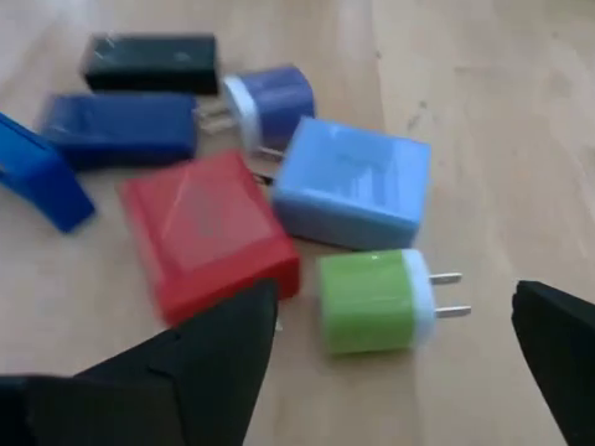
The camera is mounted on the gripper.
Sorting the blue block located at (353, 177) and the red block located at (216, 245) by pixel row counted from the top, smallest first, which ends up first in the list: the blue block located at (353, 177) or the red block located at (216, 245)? the blue block
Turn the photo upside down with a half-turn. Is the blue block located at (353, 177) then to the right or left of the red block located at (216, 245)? left
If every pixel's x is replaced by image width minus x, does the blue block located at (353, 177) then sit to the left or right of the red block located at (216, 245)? left
